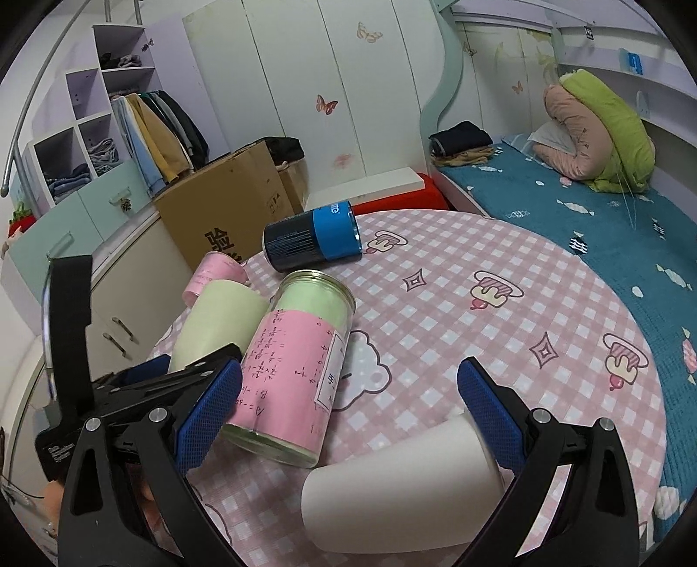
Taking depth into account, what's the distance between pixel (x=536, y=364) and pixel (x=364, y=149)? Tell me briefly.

approx 152.2 cm

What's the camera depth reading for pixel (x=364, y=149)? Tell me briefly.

Somewhere near 142.7 cm.

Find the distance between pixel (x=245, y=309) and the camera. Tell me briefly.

Around 21.2 cm.

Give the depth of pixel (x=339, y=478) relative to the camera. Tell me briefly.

Looks like 10.1 cm.

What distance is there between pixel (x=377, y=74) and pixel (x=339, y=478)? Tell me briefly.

162.4 cm or so.

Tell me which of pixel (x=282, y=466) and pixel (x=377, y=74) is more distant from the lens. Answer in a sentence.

That would be pixel (x=377, y=74).

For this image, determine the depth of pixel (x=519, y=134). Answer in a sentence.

I'd say 125.4 cm.

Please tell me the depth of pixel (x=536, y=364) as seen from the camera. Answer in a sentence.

Pixel (x=536, y=364) sits about 15.7 cm away.

